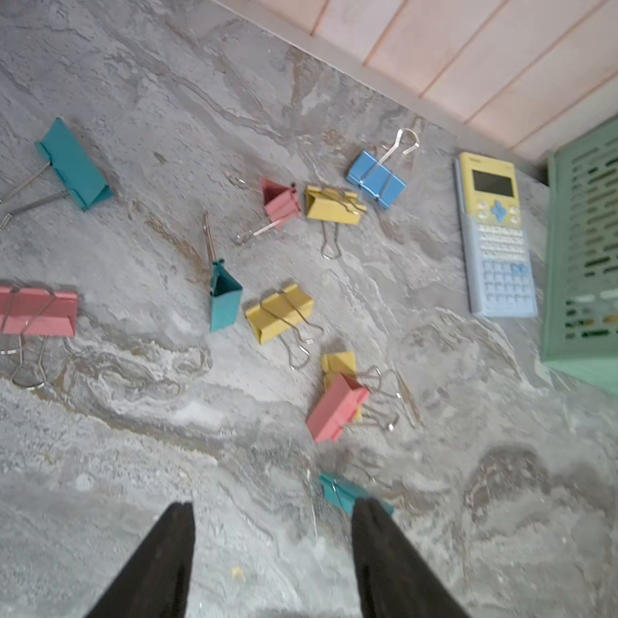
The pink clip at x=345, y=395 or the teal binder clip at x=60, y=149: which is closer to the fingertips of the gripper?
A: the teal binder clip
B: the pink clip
B
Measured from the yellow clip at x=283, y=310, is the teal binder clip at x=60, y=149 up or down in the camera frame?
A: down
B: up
B
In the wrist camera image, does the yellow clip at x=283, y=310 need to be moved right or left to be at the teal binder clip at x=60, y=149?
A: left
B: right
A
